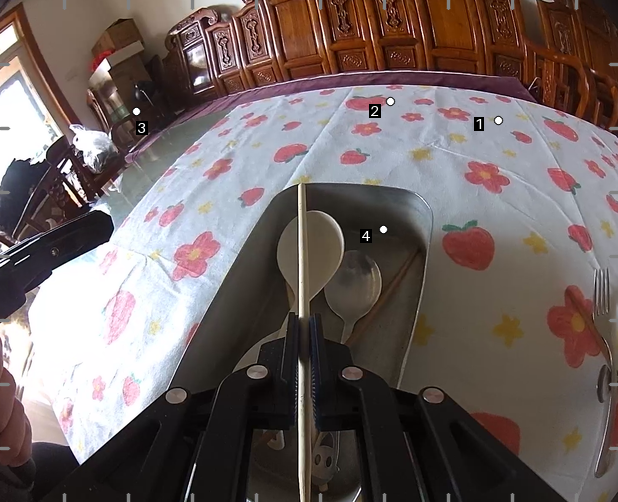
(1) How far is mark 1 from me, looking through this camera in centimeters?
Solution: Roughly 29.2 centimetres
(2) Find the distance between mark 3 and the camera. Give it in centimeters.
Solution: Roughly 124.1 centimetres
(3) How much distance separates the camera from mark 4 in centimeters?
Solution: Roughly 20.6 centimetres
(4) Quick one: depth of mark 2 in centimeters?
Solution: Roughly 39.7 centimetres
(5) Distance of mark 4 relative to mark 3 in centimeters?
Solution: Roughly 181.8 centimetres
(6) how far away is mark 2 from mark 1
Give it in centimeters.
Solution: Roughly 19.5 centimetres
